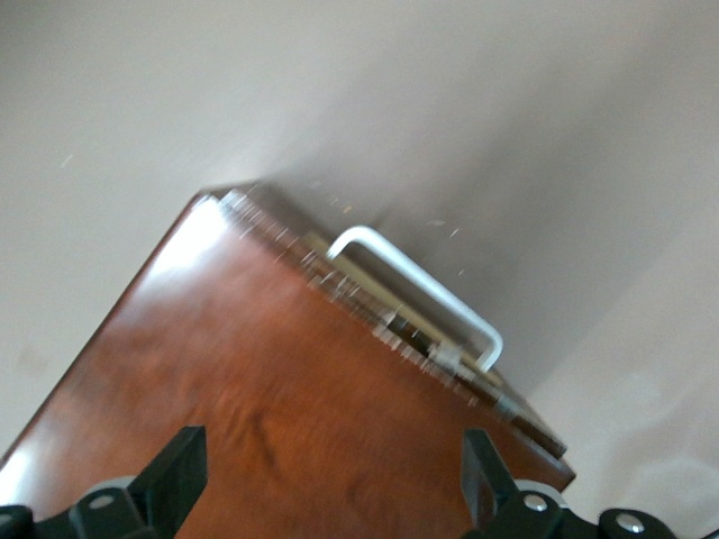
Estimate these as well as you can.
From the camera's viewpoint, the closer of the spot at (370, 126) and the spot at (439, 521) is the spot at (439, 521).
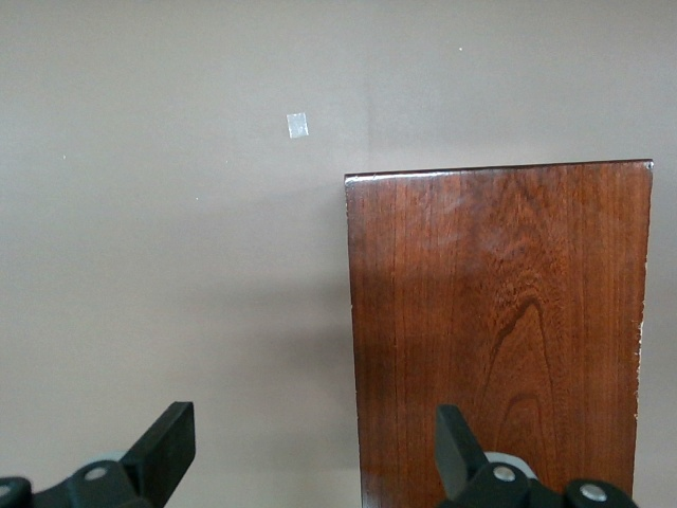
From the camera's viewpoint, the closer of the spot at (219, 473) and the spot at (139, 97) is the spot at (139, 97).
